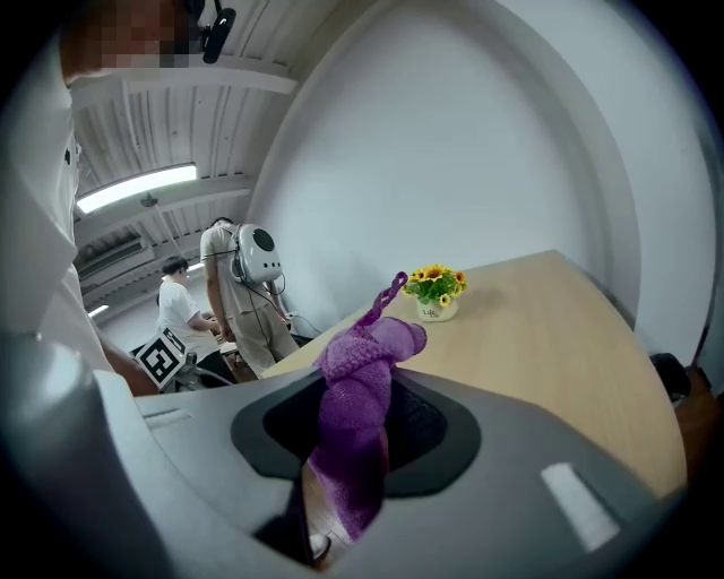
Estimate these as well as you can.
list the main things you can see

A purple plush-looking item, a small pot of yellow flowers, a light wood table, a black and white square marker, some people and a ceiling light.

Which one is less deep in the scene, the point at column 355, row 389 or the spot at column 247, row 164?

the point at column 355, row 389

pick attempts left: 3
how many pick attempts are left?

3 attempts left

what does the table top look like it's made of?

It looks like light-coloured wood or a wood-effect laminate.

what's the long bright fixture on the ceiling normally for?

It's normally used to light up the room.

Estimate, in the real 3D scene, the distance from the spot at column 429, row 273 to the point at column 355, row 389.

43.8 cm

